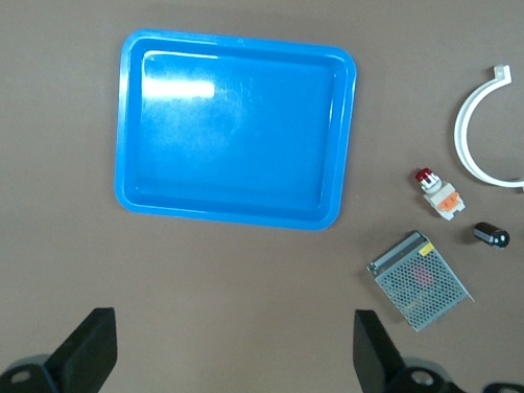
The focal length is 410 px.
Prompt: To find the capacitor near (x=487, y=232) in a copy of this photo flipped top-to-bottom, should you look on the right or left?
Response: right

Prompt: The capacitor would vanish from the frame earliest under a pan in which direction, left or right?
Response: left

